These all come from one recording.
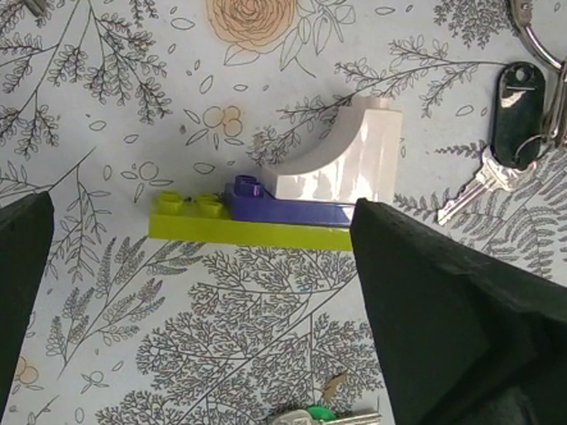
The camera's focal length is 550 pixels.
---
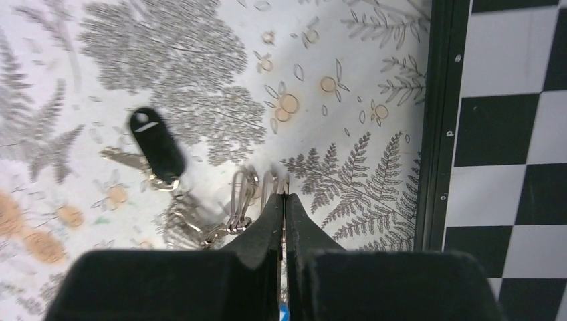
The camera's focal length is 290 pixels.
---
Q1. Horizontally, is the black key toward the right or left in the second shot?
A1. left

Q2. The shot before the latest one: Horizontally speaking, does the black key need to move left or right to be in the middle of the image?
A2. left

